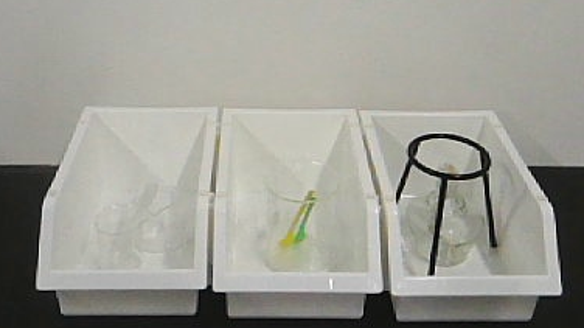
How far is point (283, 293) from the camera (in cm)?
70.0
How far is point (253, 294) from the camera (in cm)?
70.2
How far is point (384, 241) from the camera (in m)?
0.71
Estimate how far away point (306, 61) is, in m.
0.92
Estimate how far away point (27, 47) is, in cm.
91.0
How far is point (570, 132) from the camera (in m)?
0.97
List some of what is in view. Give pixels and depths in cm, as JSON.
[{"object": "beaker in middle bin", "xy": [294, 187], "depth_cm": 89.3}, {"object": "glassware in left bin", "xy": [121, 237], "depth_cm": 82.4}, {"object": "yellow green stirrers", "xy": [295, 235], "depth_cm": 81.6}, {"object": "black wire tripod stand", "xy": [486, 153], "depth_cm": 84.6}, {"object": "glass flask in right bin", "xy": [457, 243], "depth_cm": 81.3}]
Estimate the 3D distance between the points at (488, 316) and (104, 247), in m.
0.40
